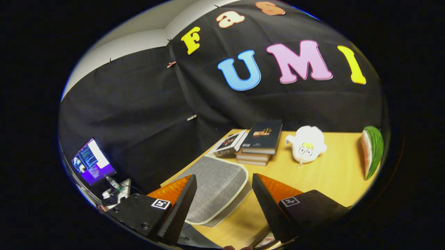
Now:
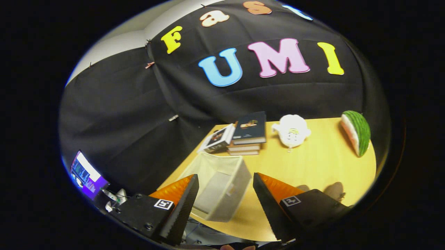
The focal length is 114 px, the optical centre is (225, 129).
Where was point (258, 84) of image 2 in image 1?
[277, 90]
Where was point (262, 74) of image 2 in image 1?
[282, 79]
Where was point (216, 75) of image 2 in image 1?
[234, 78]
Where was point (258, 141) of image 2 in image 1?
[267, 152]
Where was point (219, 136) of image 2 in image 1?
[230, 142]
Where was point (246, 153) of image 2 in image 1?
[253, 163]
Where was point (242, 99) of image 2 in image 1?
[260, 105]
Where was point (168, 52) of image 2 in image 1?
[188, 52]
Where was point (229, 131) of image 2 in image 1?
[240, 137]
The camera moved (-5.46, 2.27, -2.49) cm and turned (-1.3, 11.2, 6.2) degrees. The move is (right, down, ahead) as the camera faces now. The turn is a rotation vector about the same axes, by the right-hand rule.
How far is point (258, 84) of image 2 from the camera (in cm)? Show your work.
In image 1: (277, 90)
Lens distortion: too large to triangulate
Estimated depth ≈ 71.6 cm
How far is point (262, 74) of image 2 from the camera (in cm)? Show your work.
In image 1: (282, 79)
Lens distortion: too large to triangulate
Estimated depth ≈ 66.2 cm
